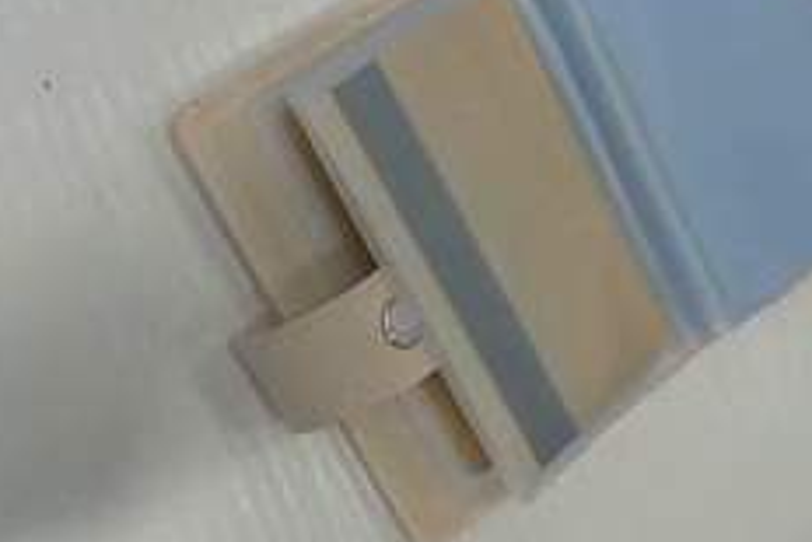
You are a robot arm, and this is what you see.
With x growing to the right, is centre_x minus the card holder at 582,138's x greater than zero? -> no
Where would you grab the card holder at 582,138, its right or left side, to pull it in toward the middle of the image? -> left
